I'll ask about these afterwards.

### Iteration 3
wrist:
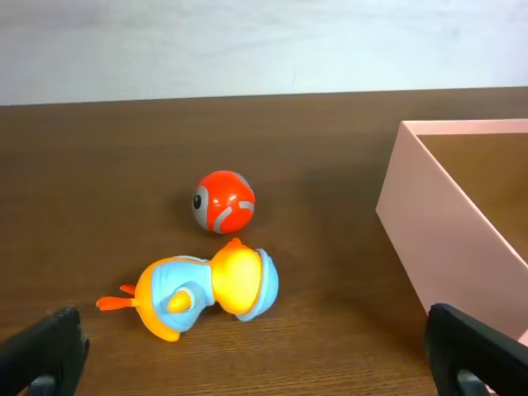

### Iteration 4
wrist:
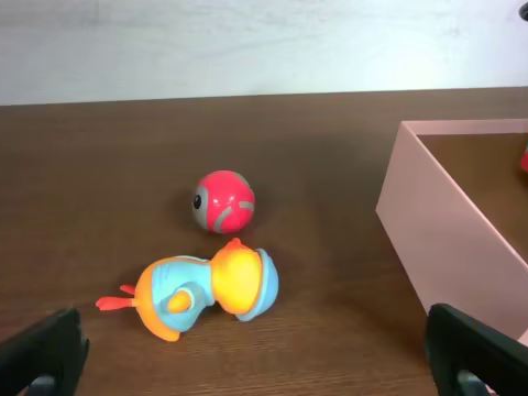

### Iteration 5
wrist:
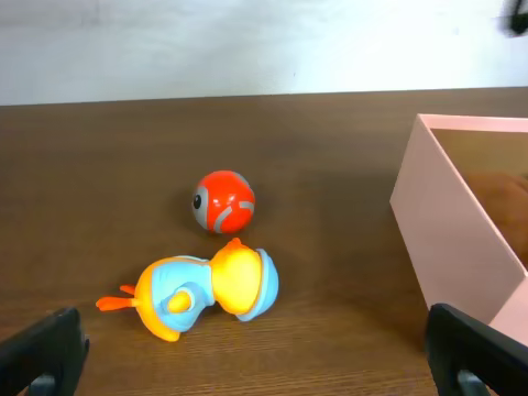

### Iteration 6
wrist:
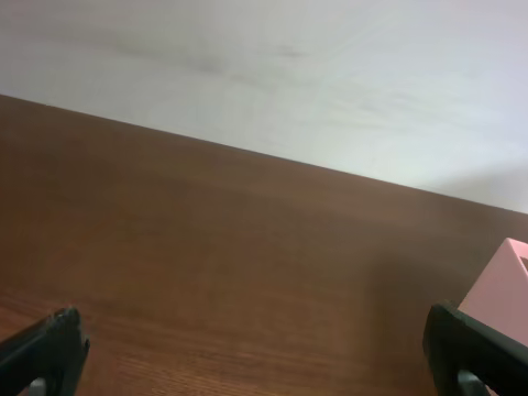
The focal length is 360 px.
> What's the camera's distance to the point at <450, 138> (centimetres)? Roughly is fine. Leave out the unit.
58
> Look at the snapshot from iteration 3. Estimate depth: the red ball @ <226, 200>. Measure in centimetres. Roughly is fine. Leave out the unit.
31
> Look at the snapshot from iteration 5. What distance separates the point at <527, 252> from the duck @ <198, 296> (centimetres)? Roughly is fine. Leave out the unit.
23
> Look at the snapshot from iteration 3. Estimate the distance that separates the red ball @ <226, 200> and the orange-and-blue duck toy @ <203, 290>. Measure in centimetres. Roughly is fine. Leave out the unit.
9
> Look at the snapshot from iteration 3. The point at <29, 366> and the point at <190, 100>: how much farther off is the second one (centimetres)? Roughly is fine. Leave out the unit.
52
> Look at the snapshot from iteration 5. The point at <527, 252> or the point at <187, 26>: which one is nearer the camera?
point at <527, 252>
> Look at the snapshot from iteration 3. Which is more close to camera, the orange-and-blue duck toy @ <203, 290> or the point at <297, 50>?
orange-and-blue duck toy @ <203, 290>
